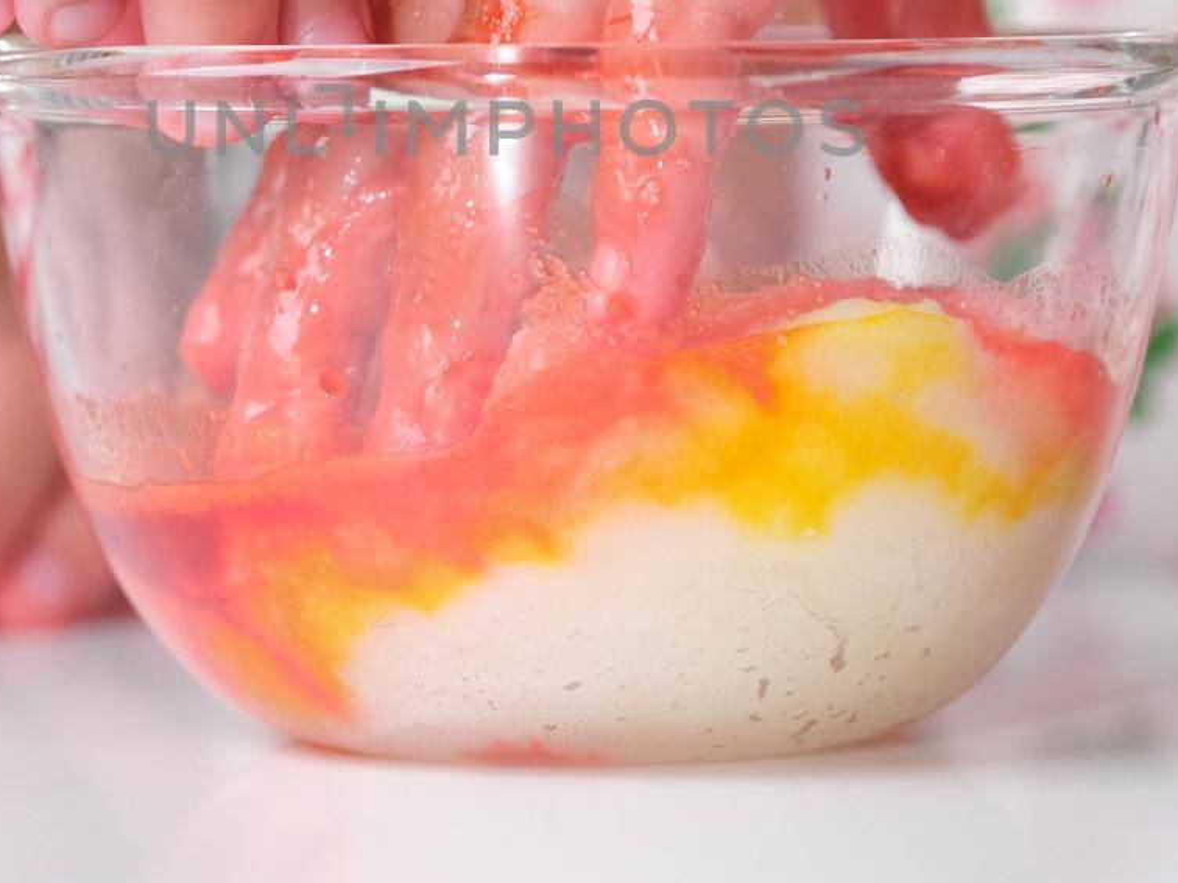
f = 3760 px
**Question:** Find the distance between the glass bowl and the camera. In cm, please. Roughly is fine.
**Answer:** 39 cm

